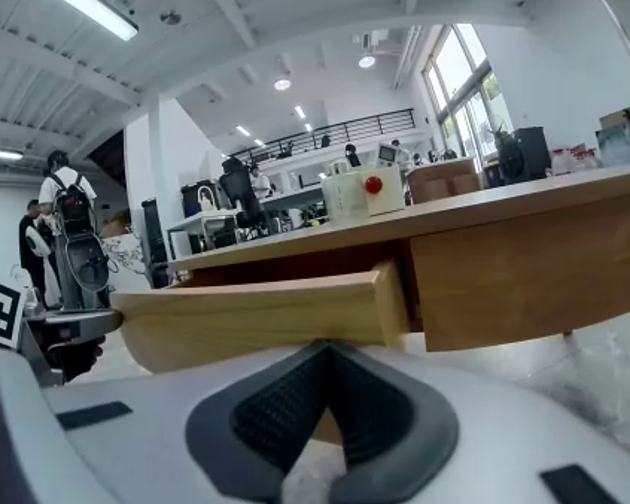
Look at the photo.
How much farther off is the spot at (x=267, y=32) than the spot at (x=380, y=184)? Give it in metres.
1.58 m
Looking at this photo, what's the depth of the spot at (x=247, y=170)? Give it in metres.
2.56 m
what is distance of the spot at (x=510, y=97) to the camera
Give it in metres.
2.58 m
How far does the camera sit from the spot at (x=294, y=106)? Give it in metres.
5.86 m
